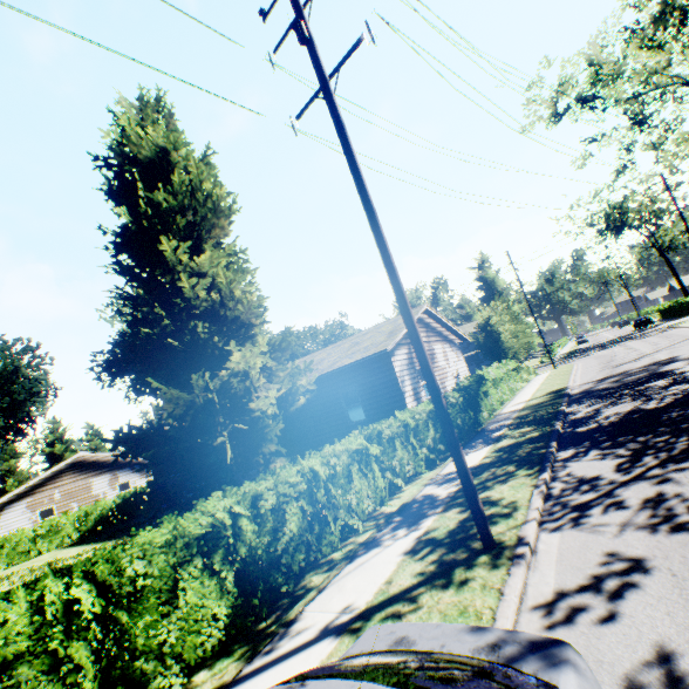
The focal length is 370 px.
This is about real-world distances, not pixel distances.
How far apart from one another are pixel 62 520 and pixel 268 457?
19241 millimetres

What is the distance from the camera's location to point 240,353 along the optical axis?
1461 cm

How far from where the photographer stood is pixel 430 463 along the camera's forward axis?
496 inches

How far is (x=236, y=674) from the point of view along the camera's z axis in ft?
15.9

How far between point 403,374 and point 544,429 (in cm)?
589

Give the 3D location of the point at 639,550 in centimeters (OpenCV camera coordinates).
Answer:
(381, 266, 478)

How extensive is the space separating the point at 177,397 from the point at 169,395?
1.08 ft

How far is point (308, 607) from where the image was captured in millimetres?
5914

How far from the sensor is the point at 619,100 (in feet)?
77.0

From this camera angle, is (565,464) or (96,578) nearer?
(96,578)

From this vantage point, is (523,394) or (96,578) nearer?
(96,578)

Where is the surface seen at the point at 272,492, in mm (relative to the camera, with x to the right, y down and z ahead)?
(-1310, 2708, 6847)

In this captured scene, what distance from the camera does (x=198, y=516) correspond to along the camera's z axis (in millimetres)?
5844

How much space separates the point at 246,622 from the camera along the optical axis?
574cm

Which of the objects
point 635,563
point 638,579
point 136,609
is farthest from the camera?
point 136,609

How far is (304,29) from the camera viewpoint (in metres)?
7.17

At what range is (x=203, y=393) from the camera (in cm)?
1480

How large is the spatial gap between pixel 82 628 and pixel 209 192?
52.1 ft

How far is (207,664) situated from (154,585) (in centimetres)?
158

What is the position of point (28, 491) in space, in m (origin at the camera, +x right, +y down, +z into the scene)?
(-22.33, 10.42, 26.79)

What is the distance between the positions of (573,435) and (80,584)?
1192 centimetres

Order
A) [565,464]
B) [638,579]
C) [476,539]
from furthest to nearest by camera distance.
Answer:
[565,464], [476,539], [638,579]

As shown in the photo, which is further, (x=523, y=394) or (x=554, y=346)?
(x=554, y=346)
